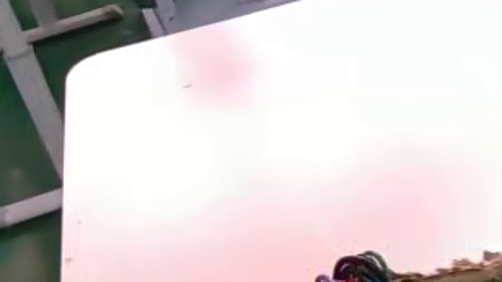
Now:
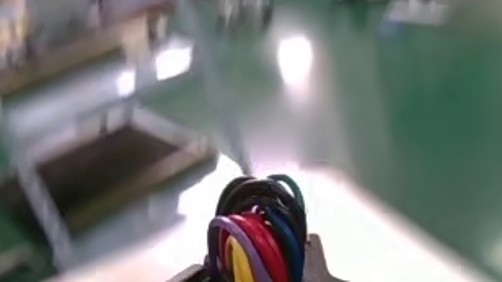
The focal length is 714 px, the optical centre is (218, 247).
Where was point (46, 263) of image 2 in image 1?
[136, 20]
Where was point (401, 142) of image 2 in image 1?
out of view
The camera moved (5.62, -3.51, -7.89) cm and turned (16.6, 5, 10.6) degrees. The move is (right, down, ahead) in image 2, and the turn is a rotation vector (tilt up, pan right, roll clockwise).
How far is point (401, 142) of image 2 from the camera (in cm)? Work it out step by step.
Match in image 1: out of view, so can't triangulate
Depth by eye ≈ 260.0 cm
